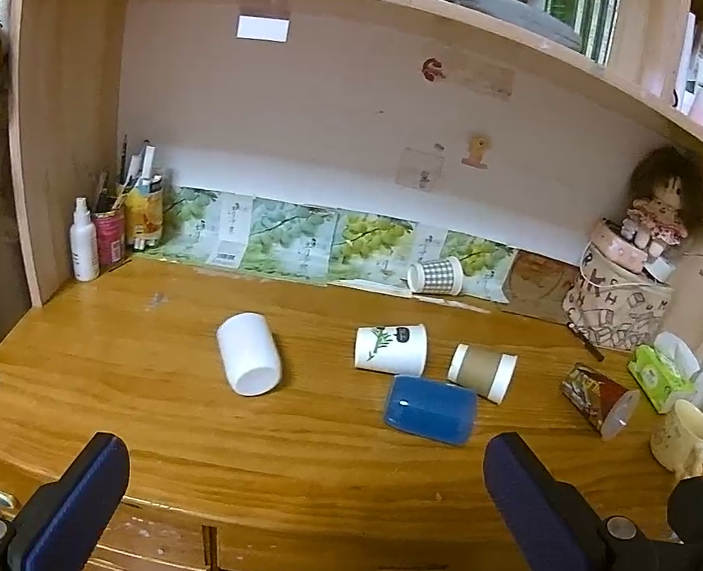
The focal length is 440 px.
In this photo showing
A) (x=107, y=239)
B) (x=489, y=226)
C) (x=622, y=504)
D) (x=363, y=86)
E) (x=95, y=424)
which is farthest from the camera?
(x=489, y=226)

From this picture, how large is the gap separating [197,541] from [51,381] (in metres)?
0.254

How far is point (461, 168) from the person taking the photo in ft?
2.450

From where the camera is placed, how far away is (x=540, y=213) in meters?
0.790

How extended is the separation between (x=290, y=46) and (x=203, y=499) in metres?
0.654

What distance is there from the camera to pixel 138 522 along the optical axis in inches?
14.56

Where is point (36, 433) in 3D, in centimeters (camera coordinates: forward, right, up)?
(34.8, -32.7, -15.3)

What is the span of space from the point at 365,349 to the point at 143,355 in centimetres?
28.2

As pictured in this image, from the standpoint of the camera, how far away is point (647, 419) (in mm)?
608

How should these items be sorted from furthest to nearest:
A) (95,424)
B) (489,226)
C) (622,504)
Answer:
(489,226) → (622,504) → (95,424)

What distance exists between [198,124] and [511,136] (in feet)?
1.805

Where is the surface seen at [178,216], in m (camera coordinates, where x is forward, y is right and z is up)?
(0.768, -0.323, 0.134)

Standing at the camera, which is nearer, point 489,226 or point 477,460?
point 477,460

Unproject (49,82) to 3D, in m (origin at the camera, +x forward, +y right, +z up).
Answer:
(0.420, -0.382, 0.276)

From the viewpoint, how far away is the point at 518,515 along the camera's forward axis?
86 millimetres

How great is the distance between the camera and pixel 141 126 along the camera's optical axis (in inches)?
26.61

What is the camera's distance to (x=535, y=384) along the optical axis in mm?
624

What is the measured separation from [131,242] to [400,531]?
2.038ft

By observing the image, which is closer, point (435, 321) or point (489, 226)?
point (435, 321)

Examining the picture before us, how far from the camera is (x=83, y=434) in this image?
1.216ft

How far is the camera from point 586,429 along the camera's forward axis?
0.555 meters

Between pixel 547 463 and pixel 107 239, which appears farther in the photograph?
pixel 107 239

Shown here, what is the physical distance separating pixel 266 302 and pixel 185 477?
0.329 metres
